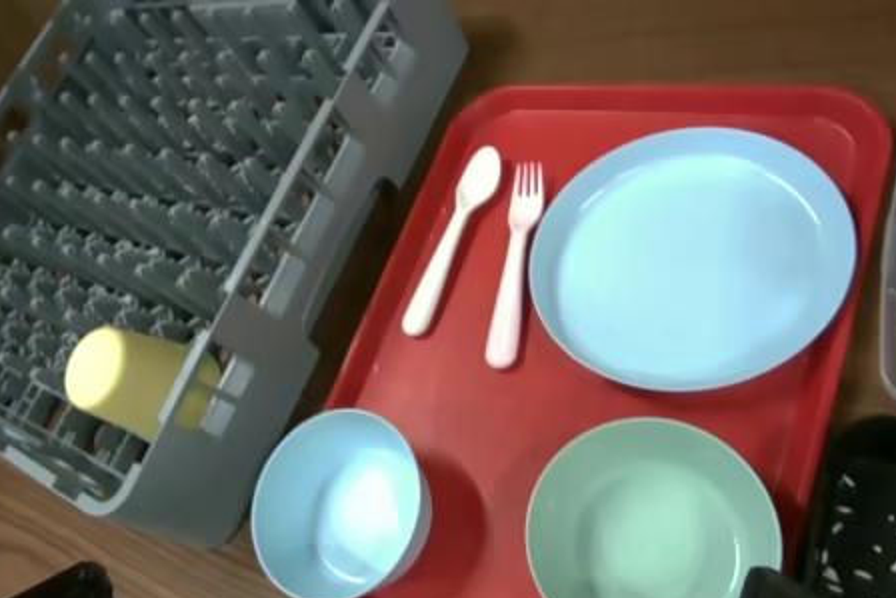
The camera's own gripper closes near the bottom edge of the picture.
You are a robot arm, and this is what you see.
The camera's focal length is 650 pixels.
**Relative to the hand, does the red tray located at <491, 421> fall on the left or right?
A. left
B. right**
B

**The pale blue plate located at <695, 263>, relative to the gripper: left side or right side?
A. left
B. right**
B

**In order to align with the bowl located at <655, 529>, should the arm translate left or right?
A. right
B. left**
A

